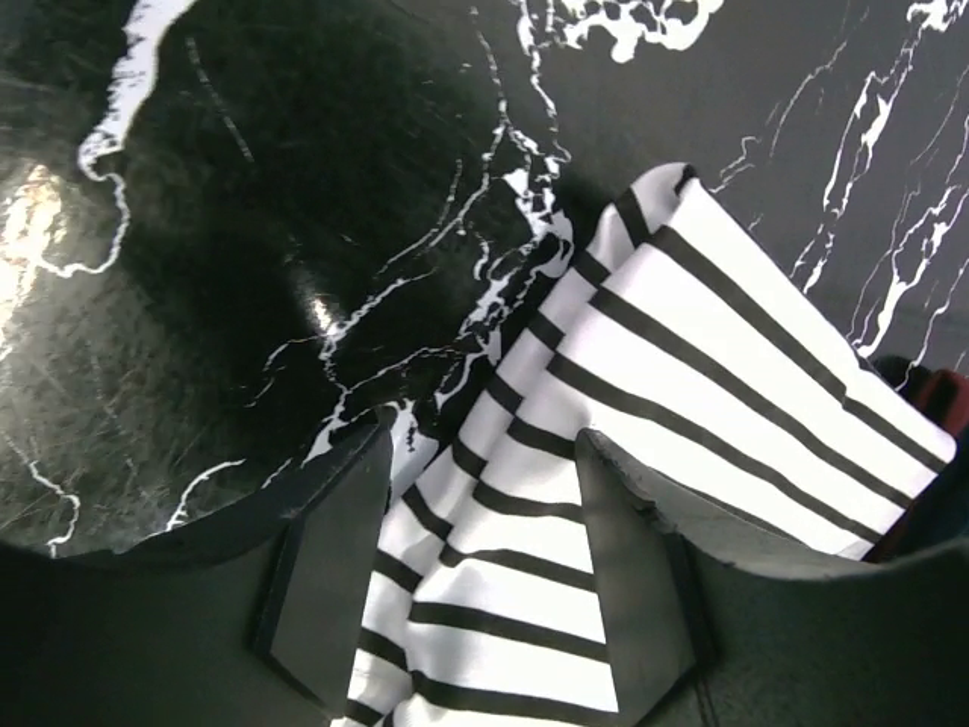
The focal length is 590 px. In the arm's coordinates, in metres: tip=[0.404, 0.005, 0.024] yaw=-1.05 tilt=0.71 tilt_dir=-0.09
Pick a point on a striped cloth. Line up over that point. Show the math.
Striped cloth: at (674, 344)
Going straight down, the gripper lands at: (479, 445)
Gap right in the picture ≈ 0.050 m
Gap up in the picture ≈ 0.024 m
Picture right, in the arm's axes = (cos(yaw), sin(yaw)) = (cos(-1.05), sin(-1.05)) = (0.498, -0.867)
Picture up, in the arm's axes = (-sin(yaw), cos(yaw)) = (0.867, 0.498)
Move = gap right * picture right + gap up * picture up = 0.050 * (0.498, -0.867) + 0.024 * (0.867, 0.498) = (0.046, -0.031) m
Target = tip + move = (0.404, 0.005) + (0.046, -0.031) = (0.450, -0.026) m
Length of the move = sqrt(0.046^2 + (-0.031)^2) = 0.055 m
Lined up before the move (within 0.02 m)? 0.055 >= 0.02, so no
